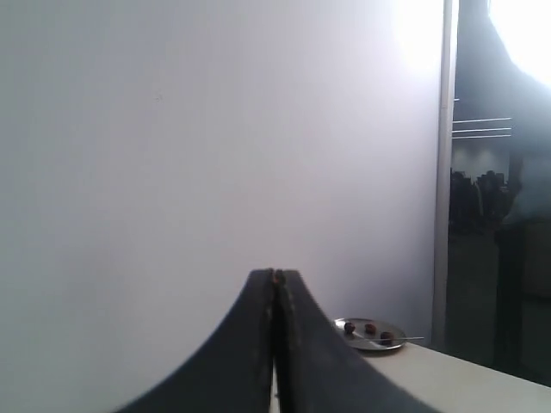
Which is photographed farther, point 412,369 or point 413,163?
point 413,163

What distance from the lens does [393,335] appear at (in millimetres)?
919

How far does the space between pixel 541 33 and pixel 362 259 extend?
0.73 meters

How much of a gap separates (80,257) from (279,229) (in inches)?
14.27

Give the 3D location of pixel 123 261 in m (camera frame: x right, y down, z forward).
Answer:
(-0.207, 0.103, 0.587)

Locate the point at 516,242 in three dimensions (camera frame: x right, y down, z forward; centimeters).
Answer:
(81.4, 18.4, 143.4)

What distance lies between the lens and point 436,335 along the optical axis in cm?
133.1

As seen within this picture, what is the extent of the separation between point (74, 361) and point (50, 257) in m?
0.15

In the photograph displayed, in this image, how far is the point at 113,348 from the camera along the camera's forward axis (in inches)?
23.24

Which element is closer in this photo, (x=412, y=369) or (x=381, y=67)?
(x=412, y=369)

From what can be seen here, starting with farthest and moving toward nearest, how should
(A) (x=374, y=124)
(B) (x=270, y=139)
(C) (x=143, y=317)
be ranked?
(A) (x=374, y=124), (B) (x=270, y=139), (C) (x=143, y=317)

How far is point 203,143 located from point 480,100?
1044 mm

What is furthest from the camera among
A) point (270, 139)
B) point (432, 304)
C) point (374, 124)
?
point (432, 304)

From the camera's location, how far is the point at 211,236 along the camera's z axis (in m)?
0.69

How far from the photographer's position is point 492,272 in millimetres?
1527

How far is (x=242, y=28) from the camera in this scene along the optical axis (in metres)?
0.70

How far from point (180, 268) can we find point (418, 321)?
2.876 ft

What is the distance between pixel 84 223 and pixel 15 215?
0.08 metres

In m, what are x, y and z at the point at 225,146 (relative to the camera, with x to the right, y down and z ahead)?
(-0.080, -0.067, 0.694)

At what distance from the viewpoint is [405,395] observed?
6.4 centimetres

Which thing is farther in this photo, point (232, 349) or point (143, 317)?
point (143, 317)

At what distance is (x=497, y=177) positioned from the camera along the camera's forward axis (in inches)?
55.63

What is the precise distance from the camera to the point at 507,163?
137.9cm
